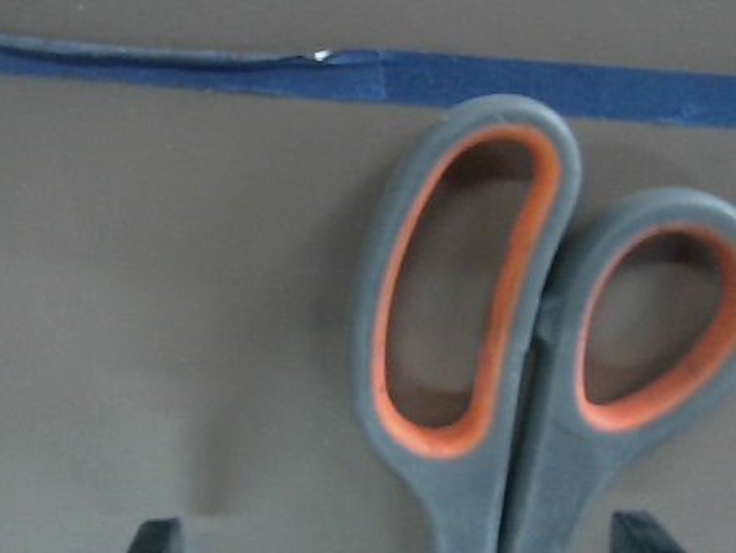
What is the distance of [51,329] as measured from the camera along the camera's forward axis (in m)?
0.147

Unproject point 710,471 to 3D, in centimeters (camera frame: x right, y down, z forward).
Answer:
(7.2, 4.1, 16.4)

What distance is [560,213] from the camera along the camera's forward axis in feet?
0.495

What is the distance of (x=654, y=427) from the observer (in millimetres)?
161

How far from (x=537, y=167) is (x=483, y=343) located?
36mm

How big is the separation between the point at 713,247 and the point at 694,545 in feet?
0.212

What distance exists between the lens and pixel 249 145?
14.4cm

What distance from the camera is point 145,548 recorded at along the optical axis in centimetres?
13.4

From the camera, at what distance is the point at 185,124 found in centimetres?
14.2

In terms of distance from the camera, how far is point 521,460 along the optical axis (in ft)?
0.522

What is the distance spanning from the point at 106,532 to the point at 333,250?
0.075m

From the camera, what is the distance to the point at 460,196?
149 millimetres

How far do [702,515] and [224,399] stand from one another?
0.341 ft

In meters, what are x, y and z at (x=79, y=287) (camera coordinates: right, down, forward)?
(-0.056, 0.002, 0.146)

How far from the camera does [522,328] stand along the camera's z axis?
6.03 inches

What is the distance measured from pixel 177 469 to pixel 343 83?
8.4cm

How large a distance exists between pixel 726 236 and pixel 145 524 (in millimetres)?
126

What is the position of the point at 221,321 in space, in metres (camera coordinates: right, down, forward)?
(-0.029, 0.009, 0.150)
